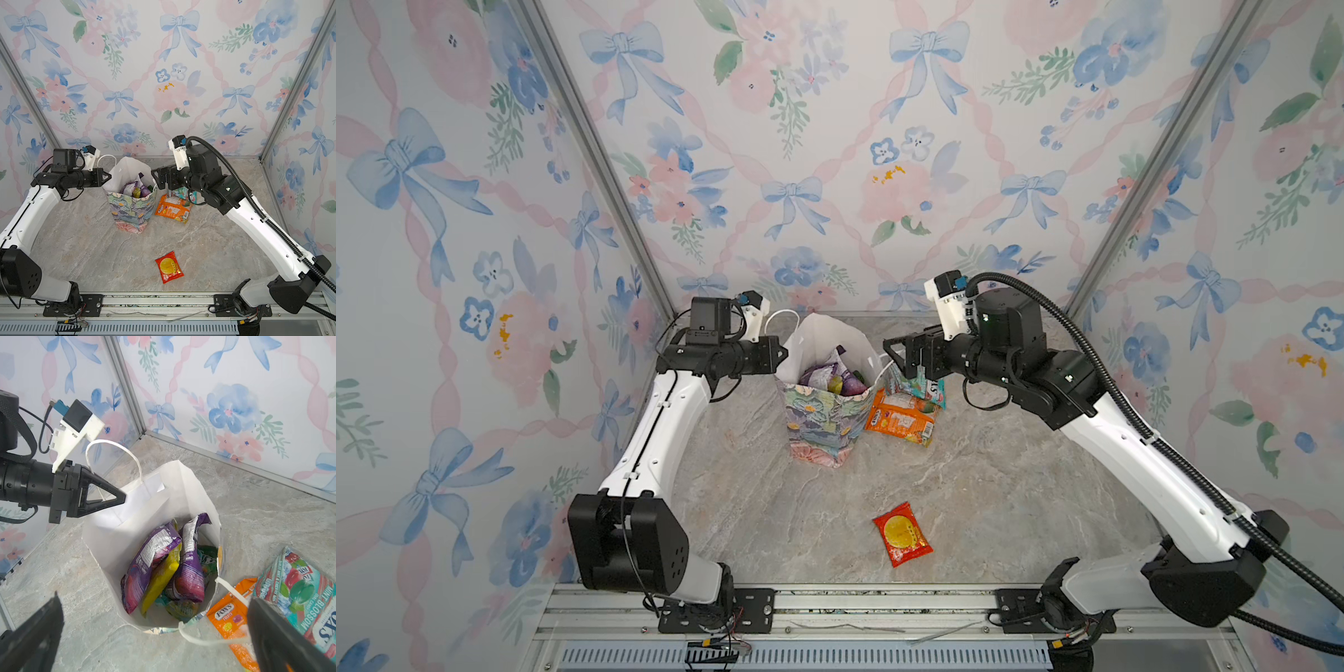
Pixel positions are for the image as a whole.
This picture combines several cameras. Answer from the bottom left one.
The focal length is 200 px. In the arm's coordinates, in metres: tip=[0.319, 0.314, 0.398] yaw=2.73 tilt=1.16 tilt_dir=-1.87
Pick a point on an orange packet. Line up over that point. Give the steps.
Orange packet: at (231, 615)
Where the gripper would land: (200, 650)
Error right in the image ≈ 0.067 m
Error up in the image ≈ 0.050 m
Image right, in the arm's axes = (cos(yaw), sin(yaw)) = (cos(2.73), sin(2.73)) = (-0.916, 0.400)
Image up, in the arm's axes = (-sin(yaw), cos(yaw)) = (-0.400, -0.916)
Move = error right * image right + error up * image up = 0.067 * (-0.916, 0.400) + 0.050 * (-0.400, -0.916) = (-0.081, -0.019) m
New position = tip + move = (0.319, 0.314) + (-0.081, -0.019) = (0.238, 0.295) m
Distance to move = sqrt((-0.081)^2 + (-0.019)^2) = 0.083 m
Lined up already (within 0.02 m)? 0.083 >= 0.02, so no
